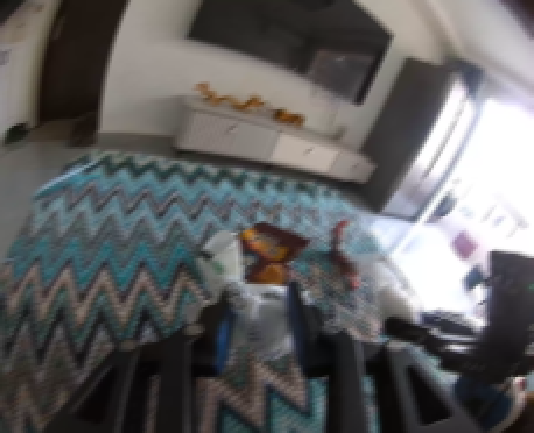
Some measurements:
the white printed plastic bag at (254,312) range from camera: 0.103 metres
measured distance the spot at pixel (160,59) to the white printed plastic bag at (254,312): 1.569 metres
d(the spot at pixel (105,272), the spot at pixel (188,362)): 0.173 metres
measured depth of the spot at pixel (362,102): 1.747 metres
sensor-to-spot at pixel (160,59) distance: 1.029 metres
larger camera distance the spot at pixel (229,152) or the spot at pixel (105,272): the spot at pixel (229,152)
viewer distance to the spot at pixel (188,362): 0.056 metres
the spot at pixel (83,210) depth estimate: 0.206 metres
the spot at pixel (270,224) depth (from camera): 0.310 metres
